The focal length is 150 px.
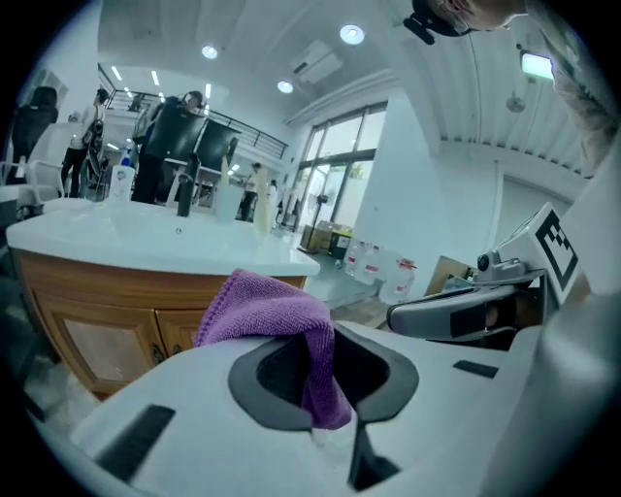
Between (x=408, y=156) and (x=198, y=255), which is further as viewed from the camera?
(x=408, y=156)

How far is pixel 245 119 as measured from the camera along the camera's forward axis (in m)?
4.393

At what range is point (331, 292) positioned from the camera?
1.368m

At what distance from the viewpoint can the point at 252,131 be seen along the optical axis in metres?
4.754

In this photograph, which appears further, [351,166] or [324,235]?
[351,166]

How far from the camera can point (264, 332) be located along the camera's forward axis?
0.229 ft

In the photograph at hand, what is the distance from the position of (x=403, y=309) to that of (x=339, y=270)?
6.992 feet

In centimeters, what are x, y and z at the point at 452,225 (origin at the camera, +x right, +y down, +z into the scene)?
(208.1, -35.3, 175.4)

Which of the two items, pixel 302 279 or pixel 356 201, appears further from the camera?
pixel 356 201

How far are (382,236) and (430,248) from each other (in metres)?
0.862

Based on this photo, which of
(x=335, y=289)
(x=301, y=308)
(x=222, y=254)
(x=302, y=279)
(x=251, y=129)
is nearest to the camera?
(x=301, y=308)

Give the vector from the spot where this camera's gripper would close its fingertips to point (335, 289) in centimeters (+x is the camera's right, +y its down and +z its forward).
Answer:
(18.6, 36.7, 135.4)

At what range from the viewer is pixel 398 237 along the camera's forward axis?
2386 mm

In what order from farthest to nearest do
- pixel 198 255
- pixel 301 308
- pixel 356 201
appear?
pixel 356 201 > pixel 198 255 > pixel 301 308

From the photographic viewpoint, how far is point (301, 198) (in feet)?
16.192

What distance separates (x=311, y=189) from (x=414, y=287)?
4118 mm

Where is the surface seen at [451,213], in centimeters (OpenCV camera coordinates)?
(209.7, -55.5, 176.7)

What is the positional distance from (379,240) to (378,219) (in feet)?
1.316

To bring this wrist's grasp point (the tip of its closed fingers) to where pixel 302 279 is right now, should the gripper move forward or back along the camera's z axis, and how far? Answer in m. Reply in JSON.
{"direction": "forward", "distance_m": 0.213}

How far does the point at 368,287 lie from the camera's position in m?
1.752

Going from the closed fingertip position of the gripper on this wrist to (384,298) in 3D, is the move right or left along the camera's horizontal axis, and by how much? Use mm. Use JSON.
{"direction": "right", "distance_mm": 844}

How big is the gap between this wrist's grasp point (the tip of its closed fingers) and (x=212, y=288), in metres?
0.200

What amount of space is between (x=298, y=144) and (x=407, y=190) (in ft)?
16.546

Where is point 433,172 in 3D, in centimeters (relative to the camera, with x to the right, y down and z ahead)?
(200.6, -131.5, 195.8)

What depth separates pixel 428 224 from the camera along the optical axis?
203.3cm

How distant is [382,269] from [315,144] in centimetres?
538.1

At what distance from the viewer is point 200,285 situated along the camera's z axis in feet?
0.626
